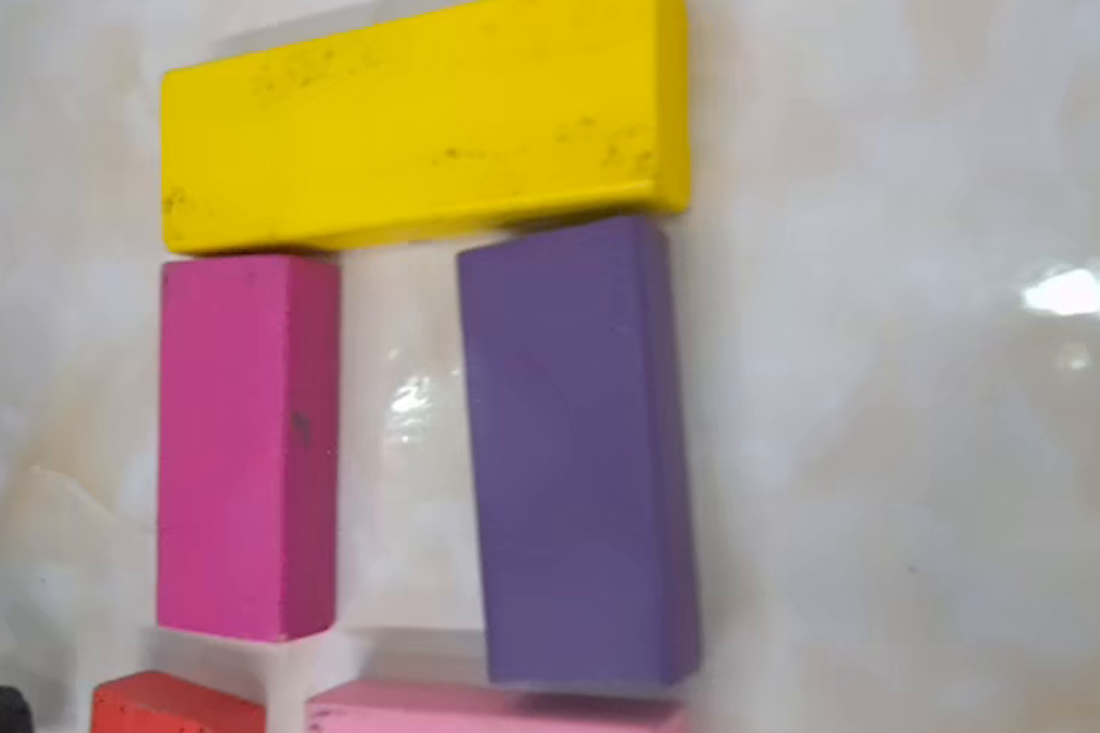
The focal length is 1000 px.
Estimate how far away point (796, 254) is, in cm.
14.4
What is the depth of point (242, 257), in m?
0.170
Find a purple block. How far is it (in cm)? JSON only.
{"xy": [566, 294], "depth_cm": 14.2}
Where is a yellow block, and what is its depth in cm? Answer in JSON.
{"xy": [506, 109], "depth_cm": 14.7}
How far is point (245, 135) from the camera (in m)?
0.168
